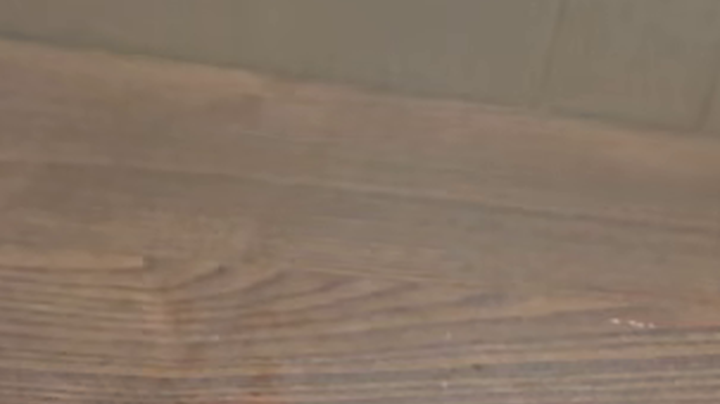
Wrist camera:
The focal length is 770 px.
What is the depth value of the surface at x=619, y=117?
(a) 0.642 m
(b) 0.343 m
(a)
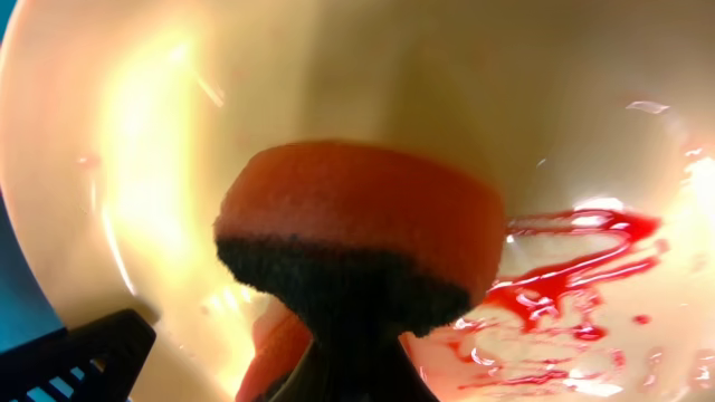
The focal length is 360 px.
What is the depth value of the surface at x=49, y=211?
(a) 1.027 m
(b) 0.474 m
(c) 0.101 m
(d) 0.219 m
(c)
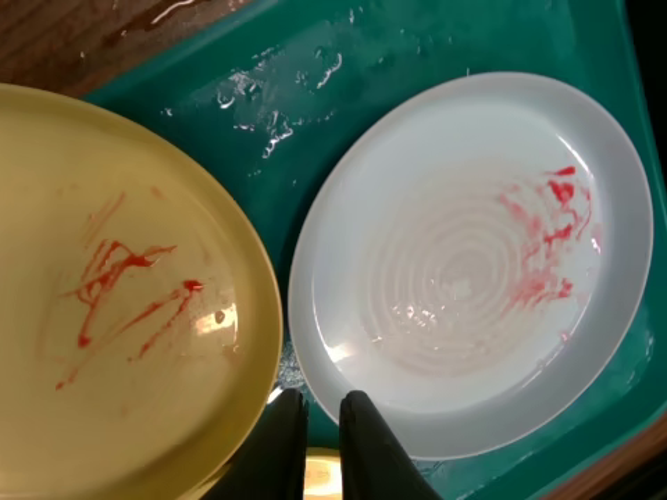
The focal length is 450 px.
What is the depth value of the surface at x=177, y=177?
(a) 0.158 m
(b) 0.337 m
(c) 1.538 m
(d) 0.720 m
(a)
